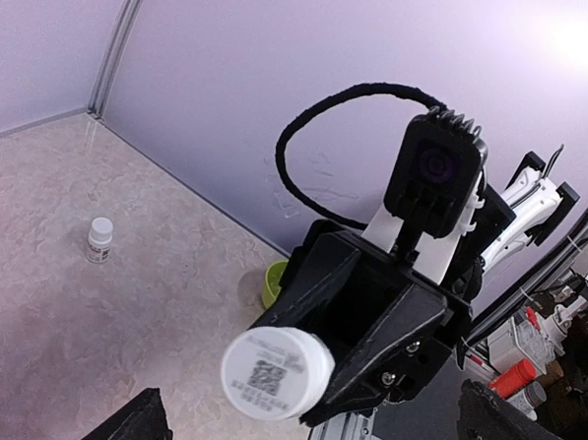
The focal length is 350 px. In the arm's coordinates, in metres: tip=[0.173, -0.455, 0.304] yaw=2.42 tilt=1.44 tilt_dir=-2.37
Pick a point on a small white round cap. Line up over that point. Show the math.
Small white round cap: pixel (278, 368)
Spot straight below the gripper: (312, 408)
Error right in the image ≈ -0.018 m
Error up in the image ≈ 0.002 m
Image right, in the arm's axes = (cos(yaw), sin(yaw)) = (cos(2.42), sin(2.42)) = (-0.751, 0.661)
Image up, in the arm's axes = (-sin(yaw), cos(yaw)) = (-0.661, -0.751)
Move = error right · image right + error up · image up = -0.018 · (-0.751, 0.661) + 0.002 · (-0.661, -0.751) = (0.012, -0.013) m
New position = tip + move = (0.173, -0.455) + (0.012, -0.013) = (0.185, -0.468) m
Distance to move = √(0.012² + (-0.013)²) = 0.018 m
Lined up already (within 0.02 m)? 0.018 < 0.02, so yes
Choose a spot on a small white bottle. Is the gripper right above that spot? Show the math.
Small white bottle: pixel (100, 235)
Spot straight below the gripper: (312, 408)
Error right in the image ≈ -0.164 m
Error up in the image ≈ 0.273 m
Image right, in the arm's axes = (cos(yaw), sin(yaw)) = (cos(2.42), sin(2.42)) = (-0.751, 0.661)
Image up, in the arm's axes = (-sin(yaw), cos(yaw)) = (-0.661, -0.751)
Move = error right · image right + error up · image up = -0.164 · (-0.751, 0.661) + 0.273 · (-0.661, -0.751) = (-0.057, -0.313) m
New position = tip + move = (0.173, -0.455) + (-0.057, -0.313) = (0.116, -0.768) m
Distance to move = √((-0.057)² + (-0.313)²) = 0.318 m
Lined up (within 0.02 m)? 0.318 ≥ 0.02, so no
